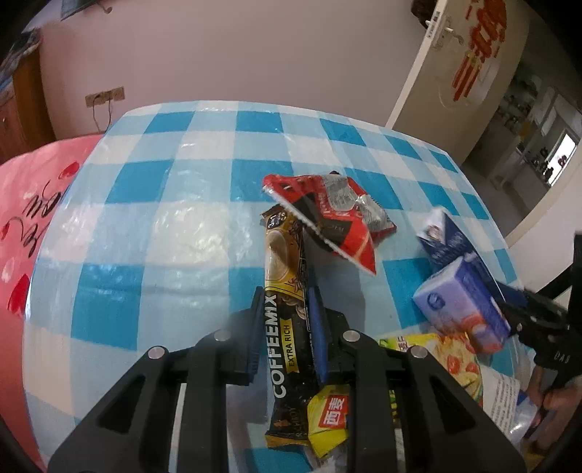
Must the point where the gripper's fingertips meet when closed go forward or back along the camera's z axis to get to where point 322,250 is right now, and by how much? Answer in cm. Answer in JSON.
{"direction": "forward", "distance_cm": 3.5}

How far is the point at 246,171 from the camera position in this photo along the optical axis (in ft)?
0.647

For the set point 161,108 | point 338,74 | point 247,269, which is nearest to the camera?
point 247,269

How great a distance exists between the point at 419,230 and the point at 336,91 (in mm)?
1235

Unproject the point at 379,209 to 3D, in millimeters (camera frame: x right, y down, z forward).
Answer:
(79, -24, 180)

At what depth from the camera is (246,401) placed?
0.321 ft

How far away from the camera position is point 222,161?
0.200 metres

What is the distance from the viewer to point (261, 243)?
0.158 metres

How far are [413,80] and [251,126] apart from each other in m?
0.910

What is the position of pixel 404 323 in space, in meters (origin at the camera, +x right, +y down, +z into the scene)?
(0.087, 0.064, 0.143)

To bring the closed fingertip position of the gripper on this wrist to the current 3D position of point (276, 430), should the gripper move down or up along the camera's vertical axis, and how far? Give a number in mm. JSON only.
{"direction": "down", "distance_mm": 60}

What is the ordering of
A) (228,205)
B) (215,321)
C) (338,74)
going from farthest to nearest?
1. (338,74)
2. (228,205)
3. (215,321)

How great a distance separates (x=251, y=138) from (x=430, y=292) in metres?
0.228

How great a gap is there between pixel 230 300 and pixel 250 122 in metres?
0.220

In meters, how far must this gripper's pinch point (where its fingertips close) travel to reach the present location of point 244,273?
0.033

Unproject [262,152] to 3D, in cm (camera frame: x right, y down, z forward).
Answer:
(-2.6, -8.8, 21.8)

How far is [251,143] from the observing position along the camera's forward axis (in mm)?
224

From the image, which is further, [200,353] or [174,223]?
[174,223]

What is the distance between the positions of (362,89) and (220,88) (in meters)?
0.826

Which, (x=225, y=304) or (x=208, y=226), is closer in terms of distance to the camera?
(x=225, y=304)

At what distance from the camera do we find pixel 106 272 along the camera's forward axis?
0.385 feet

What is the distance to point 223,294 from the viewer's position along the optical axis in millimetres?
132

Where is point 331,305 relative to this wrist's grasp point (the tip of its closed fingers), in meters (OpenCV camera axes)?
(0.029, 0.010, 0.011)

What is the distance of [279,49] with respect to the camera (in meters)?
0.861

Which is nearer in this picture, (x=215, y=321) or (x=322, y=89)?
(x=215, y=321)

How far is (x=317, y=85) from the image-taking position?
105.5 cm

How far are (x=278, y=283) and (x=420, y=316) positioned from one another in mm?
119
